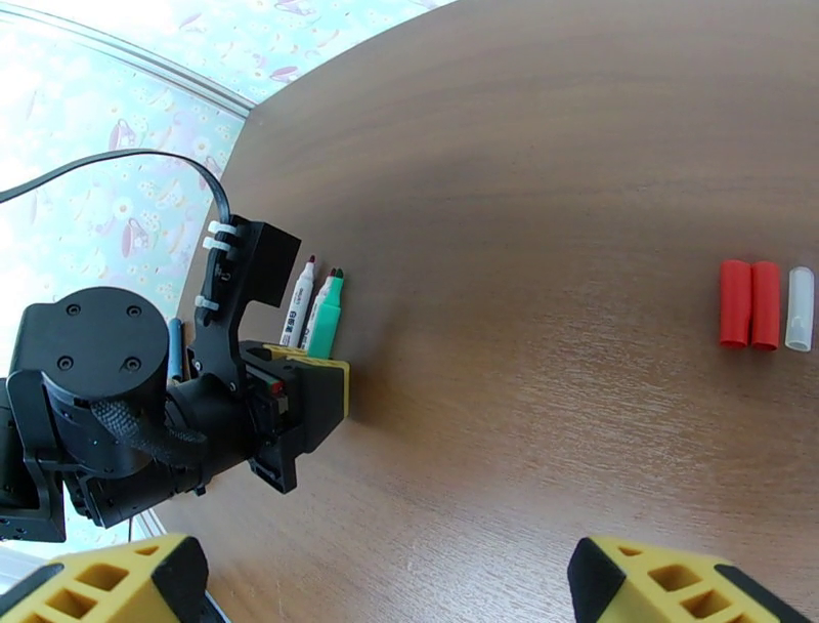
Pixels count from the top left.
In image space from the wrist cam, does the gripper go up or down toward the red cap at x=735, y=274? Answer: up
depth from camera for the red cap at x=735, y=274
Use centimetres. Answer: 14.6
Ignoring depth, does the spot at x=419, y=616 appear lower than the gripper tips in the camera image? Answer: yes
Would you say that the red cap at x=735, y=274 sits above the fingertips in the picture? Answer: yes
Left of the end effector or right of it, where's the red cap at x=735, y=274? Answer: right
